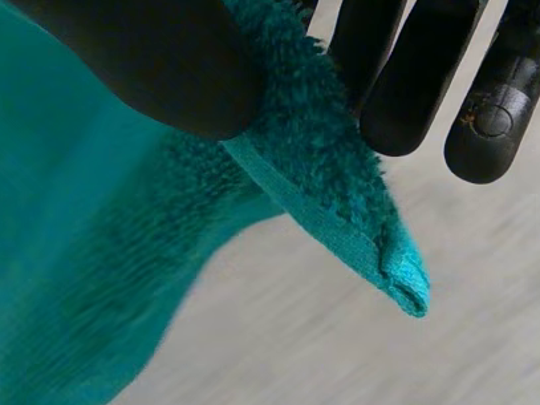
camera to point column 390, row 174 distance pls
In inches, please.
About 23.1 inches

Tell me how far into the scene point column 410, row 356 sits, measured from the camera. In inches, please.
About 21.8 inches

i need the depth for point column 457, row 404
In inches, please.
About 21.5 inches

